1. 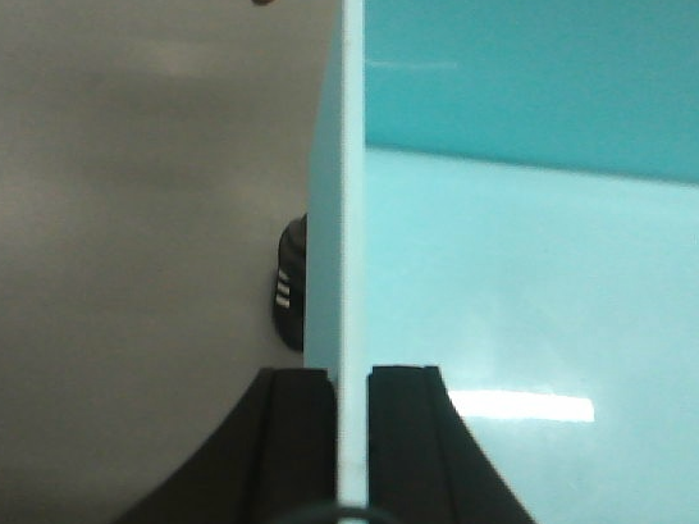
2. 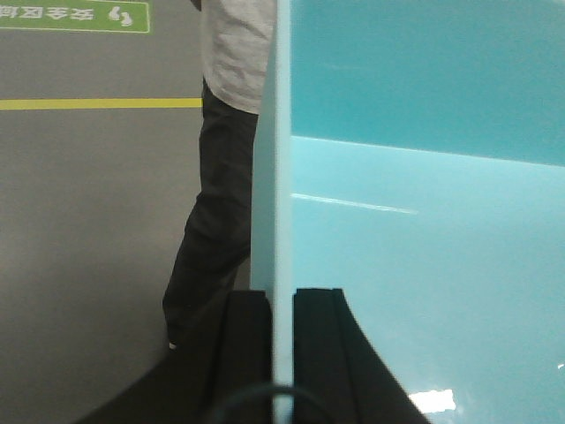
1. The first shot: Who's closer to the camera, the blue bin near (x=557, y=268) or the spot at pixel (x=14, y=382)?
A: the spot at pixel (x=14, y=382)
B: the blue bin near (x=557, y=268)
B
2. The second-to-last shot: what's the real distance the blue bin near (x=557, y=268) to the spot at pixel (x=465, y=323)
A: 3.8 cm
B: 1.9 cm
A
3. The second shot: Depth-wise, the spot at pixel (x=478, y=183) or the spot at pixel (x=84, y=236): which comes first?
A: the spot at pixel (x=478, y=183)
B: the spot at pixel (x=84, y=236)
A
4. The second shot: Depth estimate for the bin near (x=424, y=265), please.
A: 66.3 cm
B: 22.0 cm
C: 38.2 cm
B
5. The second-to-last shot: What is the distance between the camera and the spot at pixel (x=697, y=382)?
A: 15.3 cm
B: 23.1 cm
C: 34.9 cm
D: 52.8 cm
B
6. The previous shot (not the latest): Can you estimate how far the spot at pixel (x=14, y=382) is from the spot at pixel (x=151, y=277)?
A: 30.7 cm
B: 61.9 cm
A
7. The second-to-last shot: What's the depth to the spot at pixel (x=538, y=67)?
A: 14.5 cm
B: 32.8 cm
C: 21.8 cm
C
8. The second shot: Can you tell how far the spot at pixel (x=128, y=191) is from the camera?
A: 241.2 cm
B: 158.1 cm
B
